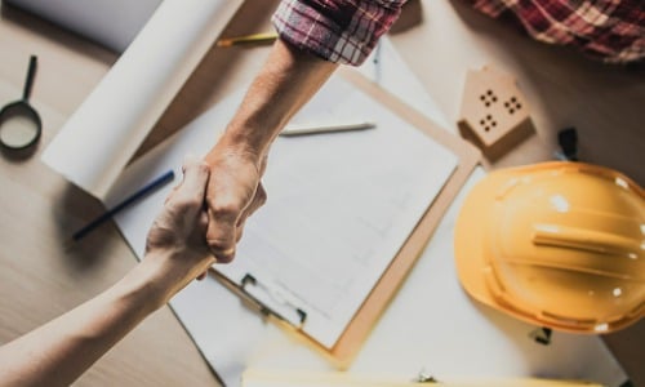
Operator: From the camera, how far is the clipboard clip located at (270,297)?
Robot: 143.4 centimeters.
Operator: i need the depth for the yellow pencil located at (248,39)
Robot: 147.8 centimeters.
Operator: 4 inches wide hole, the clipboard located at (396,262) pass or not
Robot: No.
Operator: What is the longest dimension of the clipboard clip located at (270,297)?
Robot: 9.4 centimeters.
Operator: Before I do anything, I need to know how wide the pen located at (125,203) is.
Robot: 0.8 centimeters.
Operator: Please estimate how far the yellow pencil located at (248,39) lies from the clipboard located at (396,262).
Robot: 34.7 centimeters.
